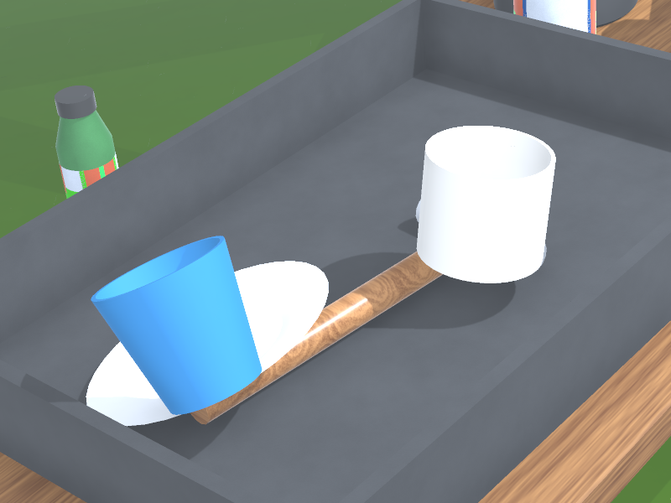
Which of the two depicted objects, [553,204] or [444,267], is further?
[553,204]

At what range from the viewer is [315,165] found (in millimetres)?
1327

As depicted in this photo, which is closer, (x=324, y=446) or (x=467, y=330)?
(x=324, y=446)

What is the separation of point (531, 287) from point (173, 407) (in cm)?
31.0

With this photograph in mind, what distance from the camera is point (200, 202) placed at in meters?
1.27

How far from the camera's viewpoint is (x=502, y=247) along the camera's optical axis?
107.8cm

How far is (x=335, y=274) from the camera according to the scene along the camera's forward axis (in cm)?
118.5

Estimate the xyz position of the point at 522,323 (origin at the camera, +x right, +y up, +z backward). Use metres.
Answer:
(0.133, -0.051, -1.109)

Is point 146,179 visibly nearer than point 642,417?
No

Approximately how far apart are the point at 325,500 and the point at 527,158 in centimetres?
30.6

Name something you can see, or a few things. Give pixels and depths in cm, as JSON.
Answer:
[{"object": "mug", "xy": [481, 210], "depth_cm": 106.3}]

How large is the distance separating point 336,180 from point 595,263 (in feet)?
0.81

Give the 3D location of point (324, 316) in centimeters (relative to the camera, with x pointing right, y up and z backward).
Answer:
(-0.8, -4.5, -109.6)

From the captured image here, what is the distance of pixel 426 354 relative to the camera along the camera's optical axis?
1090 millimetres

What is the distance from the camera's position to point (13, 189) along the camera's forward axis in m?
2.64

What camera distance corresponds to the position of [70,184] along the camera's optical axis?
1.21 meters

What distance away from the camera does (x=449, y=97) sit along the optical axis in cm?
140.6

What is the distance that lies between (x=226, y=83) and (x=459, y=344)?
1.86 meters
